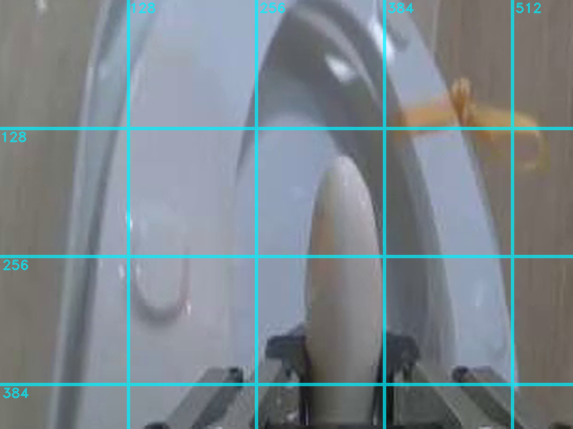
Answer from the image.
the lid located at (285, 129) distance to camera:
48.4 centimetres.
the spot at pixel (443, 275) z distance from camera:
46.9 centimetres.
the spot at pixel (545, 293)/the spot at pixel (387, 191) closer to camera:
The spot at pixel (387, 191).
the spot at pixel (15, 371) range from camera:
57.5 centimetres.
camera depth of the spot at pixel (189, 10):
37.2 centimetres.
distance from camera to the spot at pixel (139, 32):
34.9 centimetres.
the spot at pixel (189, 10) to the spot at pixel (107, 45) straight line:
5.8 centimetres.
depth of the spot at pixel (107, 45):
33.8 centimetres.
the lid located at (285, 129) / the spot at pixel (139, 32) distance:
16.1 centimetres.
